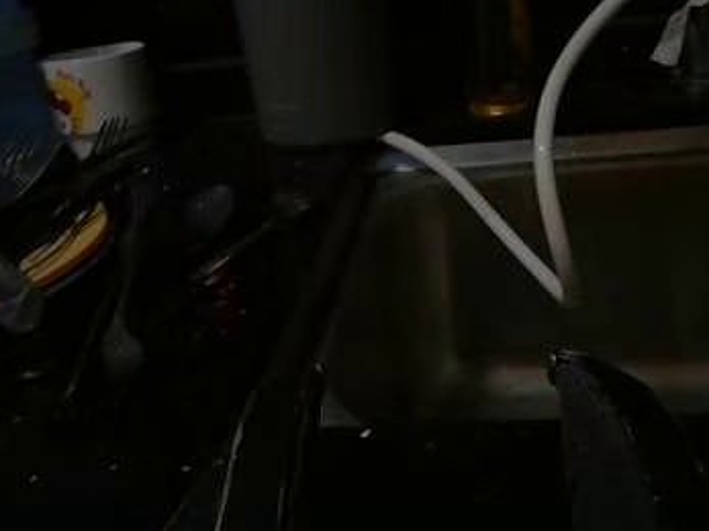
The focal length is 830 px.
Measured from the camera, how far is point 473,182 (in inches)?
23.94

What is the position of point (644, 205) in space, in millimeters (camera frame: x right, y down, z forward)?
(214, -45, 600)

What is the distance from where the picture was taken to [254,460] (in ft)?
0.262

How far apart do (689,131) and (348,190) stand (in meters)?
0.259

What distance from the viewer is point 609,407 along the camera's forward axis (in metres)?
0.089

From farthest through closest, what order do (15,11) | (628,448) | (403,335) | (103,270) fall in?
(15,11)
(403,335)
(103,270)
(628,448)

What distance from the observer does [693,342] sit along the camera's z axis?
2.078ft

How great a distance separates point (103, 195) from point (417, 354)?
257mm

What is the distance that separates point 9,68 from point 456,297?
378 mm

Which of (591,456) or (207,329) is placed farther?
(207,329)

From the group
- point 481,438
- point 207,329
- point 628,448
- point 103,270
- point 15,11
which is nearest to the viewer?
point 628,448

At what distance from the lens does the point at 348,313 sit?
458 mm

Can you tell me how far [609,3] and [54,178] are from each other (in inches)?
13.35

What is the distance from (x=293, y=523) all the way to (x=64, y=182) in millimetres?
429

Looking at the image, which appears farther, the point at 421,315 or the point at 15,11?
the point at 15,11

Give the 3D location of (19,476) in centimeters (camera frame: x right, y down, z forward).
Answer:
(-10.4, 6.6, 25.9)

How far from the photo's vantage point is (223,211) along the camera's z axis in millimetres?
455

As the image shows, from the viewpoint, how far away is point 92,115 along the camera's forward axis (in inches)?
25.16

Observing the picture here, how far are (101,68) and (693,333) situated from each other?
1.629 feet

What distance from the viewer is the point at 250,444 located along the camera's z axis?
0.269 ft

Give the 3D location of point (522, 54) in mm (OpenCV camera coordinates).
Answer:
(127, -160, 620)

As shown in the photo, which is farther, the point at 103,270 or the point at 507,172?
the point at 507,172

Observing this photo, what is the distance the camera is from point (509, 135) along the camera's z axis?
2.039ft
